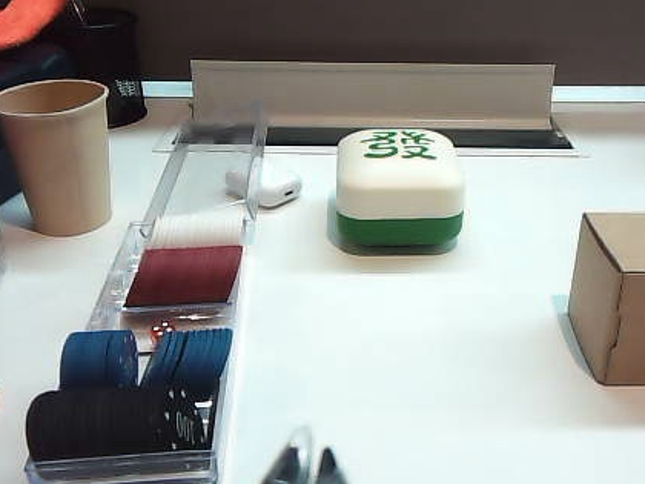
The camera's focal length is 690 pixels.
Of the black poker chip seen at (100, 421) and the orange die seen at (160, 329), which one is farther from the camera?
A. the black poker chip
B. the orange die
B
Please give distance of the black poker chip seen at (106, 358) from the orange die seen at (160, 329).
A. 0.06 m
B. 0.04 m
A
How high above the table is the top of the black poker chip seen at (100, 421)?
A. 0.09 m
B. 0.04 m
B
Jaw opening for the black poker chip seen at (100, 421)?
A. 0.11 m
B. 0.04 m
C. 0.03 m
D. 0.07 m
C
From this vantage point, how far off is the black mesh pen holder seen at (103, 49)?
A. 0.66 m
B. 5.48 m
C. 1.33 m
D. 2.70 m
A
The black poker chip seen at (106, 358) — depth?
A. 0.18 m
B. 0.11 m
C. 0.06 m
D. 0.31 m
D
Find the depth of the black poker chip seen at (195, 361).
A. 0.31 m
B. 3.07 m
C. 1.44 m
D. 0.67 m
A
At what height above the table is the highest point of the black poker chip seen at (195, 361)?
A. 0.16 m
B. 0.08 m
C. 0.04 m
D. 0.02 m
C
